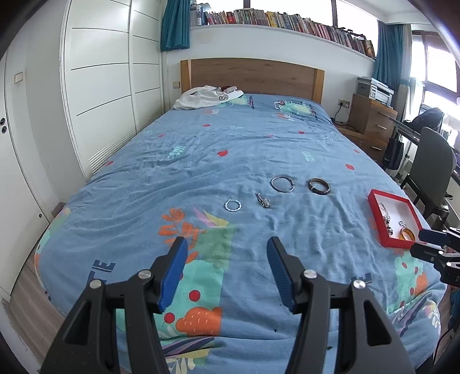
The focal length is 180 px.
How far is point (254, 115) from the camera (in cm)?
114.3
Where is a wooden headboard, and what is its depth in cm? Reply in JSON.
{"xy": [253, 76], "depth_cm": 154.5}
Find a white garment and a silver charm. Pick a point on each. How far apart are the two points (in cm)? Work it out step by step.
White garment: at (206, 96), depth ≈ 136.6 cm
Silver charm: at (263, 200), depth ≈ 44.8 cm
Difference in the image plane ≈ 90.4 cm
Depth difference = 136.6 - 44.8 = 91.8 cm
Straight-line distance = √(difference in the image plane² + depth difference²) = √(90.4² + 91.8²) = 128.8 cm
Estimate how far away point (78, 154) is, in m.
0.739
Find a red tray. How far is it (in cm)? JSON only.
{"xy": [376, 214], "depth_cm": 37.9}
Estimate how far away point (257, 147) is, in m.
0.704
